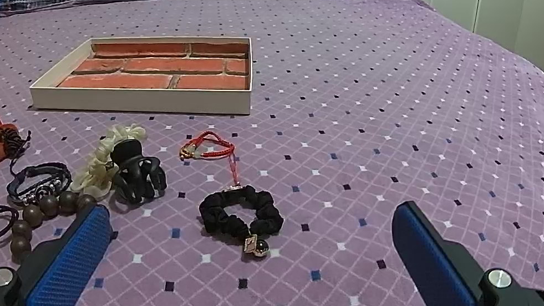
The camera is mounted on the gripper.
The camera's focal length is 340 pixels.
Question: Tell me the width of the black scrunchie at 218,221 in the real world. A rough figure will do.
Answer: 6 cm

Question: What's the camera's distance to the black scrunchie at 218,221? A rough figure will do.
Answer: 26 cm

